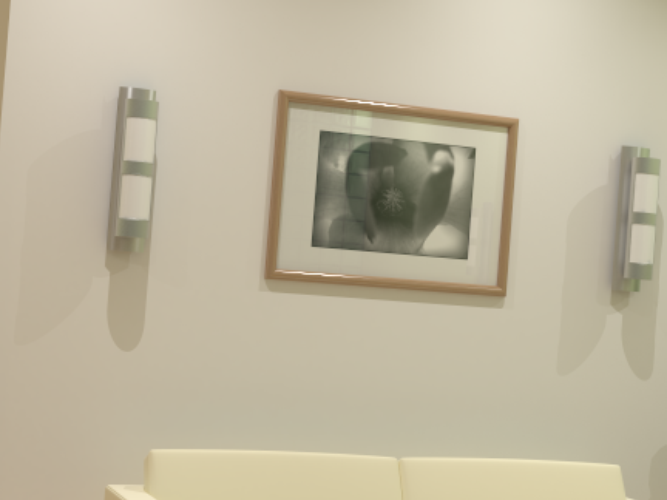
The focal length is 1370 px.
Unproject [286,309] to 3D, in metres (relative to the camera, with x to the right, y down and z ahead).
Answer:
(-0.18, 0.22, 5.07)

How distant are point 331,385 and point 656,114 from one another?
1.77m

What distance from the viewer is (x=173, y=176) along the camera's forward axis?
4.90 m

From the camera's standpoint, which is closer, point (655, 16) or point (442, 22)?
point (442, 22)

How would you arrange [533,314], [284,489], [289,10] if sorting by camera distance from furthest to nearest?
[533,314], [289,10], [284,489]

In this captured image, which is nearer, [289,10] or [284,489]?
[284,489]

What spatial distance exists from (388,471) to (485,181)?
1230 millimetres

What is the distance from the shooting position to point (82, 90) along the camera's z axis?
15.6 feet

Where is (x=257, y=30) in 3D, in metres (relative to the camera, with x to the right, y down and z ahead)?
(-0.28, -0.81, 5.01)

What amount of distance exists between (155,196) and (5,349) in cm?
76

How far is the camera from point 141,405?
486 centimetres

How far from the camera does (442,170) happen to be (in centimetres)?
531

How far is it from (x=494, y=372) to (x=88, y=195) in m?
1.75

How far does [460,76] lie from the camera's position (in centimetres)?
533

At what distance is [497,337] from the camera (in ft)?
17.7

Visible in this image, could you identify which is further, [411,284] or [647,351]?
[647,351]

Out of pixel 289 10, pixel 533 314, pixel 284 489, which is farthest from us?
pixel 533 314

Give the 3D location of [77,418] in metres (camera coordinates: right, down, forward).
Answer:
(-0.90, 0.60, 4.77)

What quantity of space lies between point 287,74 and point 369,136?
40cm

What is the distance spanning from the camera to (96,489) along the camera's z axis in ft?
15.8

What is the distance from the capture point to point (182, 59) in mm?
4906

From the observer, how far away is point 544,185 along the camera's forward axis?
5479 millimetres

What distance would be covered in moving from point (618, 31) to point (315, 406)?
1.96 meters
